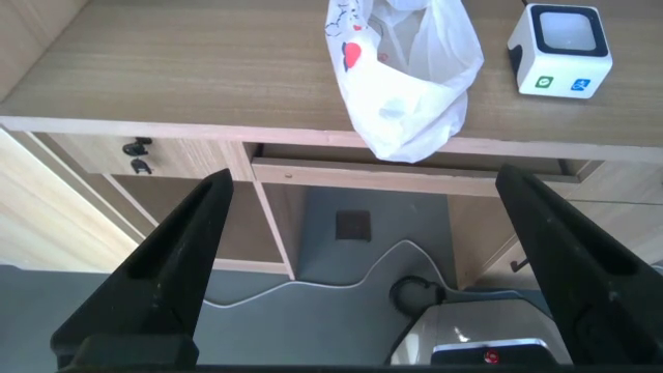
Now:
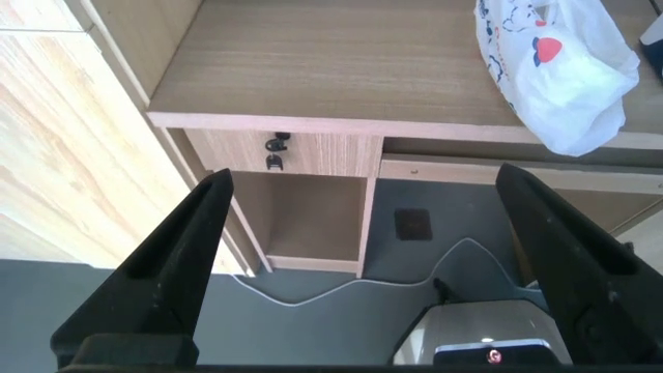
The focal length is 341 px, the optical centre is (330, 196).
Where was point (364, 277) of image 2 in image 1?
[297, 278]
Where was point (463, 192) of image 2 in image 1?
[407, 193]
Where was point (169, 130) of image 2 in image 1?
[35, 134]
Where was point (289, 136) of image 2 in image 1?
[150, 140]
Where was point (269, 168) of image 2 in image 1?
[138, 172]
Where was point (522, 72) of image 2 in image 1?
[338, 77]
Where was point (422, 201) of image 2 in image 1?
[364, 202]
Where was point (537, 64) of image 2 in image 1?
[346, 70]
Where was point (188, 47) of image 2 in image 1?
[57, 50]
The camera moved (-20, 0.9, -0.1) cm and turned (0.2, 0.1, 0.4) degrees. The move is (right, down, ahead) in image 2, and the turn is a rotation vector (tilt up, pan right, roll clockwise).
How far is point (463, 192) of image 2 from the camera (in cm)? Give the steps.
Same point in image 1: (407, 193)
Lens distortion: small
Without the rotation = (407, 193) rotated by (-0.2, -0.1, -0.4) degrees = (406, 194)
Parallax in x = 406 − 463 = -57 px
Pixels from centre = 406 − 330 = 76 px
Depth = (focal length × move right − pixels from centre × move ahead) / parallax = (341 × (-20) − 76 × (-0.1)) / (-57) = (-6820 − (-7.6)) / (-57) = -6812.4 / (-57) = 119.5 cm
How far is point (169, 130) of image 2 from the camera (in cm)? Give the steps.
Same point in image 1: (35, 134)
Lens distortion: small
Without the rotation = (35, 134) rotated by (-0.2, -0.1, -0.4) degrees = (34, 137)
Parallax in x = 34 − 169 = -135 px
Pixels from centre = 34 − 330 = -296 px
Depth = (focal length × move right − pixels from centre × move ahead) / parallax = (341 × (-20) − (-296) × (-0.1)) / (-135) = (-6820 − 29.6) / (-135) = -6849.6 / (-135) = 50.7 cm
